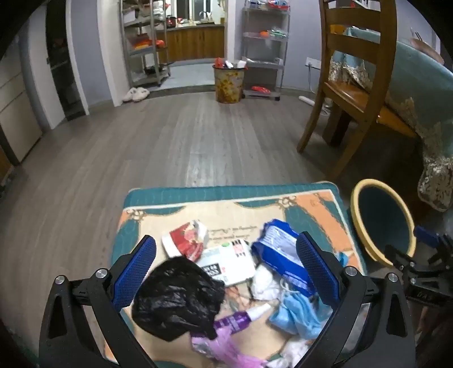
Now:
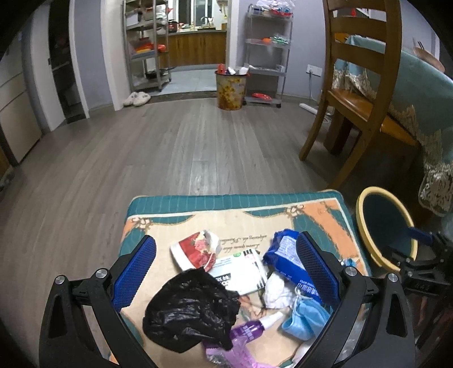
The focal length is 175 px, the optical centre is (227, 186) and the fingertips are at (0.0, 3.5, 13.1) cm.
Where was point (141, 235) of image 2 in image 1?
[135, 225]
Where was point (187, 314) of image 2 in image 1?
[173, 302]
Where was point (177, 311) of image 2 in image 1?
[163, 298]
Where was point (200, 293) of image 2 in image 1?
[185, 280]
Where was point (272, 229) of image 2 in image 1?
[262, 220]
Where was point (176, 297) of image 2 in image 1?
[162, 284]
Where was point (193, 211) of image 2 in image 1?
[185, 202]
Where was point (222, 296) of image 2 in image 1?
[206, 284]
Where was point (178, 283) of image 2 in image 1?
[163, 270]
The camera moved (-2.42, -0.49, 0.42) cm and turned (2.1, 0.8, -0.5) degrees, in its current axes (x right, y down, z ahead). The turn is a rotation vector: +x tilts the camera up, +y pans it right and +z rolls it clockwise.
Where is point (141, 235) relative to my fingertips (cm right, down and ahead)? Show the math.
Match in image 1: (135, 225)
Lens distortion: too large to triangulate
Estimated depth ≈ 30.4 cm
Right of the camera ≈ -16.7 cm
Down from the camera ≈ 9.5 cm
Offset = (right, down, depth) - fingertips = (-16.7, 9.5, 30.4) - (0.0, 3.5, 13.1) = (-16.7, 6.0, 17.3) cm
Would closing now pinch that exact spot? no
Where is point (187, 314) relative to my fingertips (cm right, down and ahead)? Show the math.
Match in image 1: (173, 302)
Lens distortion: too large to triangulate
Estimated depth ≈ 17.2 cm
Right of the camera ≈ -5.0 cm
Down from the camera ≈ 16.1 cm
Offset = (right, down, depth) - fingertips = (-5.0, 16.1, 17.2) - (0.0, 3.5, 13.1) = (-5.0, 12.6, 4.1) cm
Would closing now pinch that exact spot? no
